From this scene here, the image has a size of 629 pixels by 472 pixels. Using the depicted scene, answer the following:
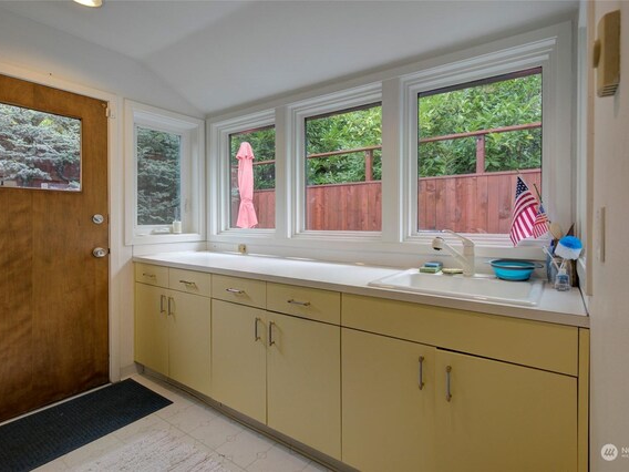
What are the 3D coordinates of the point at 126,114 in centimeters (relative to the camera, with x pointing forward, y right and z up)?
(255, -138, 89)

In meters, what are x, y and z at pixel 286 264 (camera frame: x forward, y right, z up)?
(2.25, -0.18, -0.19)

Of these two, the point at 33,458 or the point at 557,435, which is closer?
the point at 557,435

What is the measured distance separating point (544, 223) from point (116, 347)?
2.86 metres

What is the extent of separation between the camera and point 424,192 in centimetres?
206

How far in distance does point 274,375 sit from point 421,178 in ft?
4.69

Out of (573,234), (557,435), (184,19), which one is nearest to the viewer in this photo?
(557,435)

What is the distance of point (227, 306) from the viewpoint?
2008 millimetres

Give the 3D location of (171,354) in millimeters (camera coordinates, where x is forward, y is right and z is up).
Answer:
(2365, -982, -813)

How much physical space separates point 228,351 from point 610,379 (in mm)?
1779

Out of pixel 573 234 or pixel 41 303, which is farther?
pixel 41 303

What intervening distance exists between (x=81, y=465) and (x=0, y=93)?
2068 mm

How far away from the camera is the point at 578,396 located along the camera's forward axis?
1.01 meters

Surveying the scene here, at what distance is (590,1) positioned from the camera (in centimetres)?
86

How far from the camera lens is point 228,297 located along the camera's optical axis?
6.58 feet

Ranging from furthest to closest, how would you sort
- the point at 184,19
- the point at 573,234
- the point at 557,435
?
the point at 184,19 → the point at 573,234 → the point at 557,435

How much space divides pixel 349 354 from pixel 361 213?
108 cm

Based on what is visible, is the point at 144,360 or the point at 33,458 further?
the point at 144,360

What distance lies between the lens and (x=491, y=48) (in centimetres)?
172

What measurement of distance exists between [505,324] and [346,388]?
748 millimetres

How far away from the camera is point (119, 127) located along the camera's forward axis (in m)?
2.51

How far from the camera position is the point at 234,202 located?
3.14 meters

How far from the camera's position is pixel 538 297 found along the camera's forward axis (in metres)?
1.22
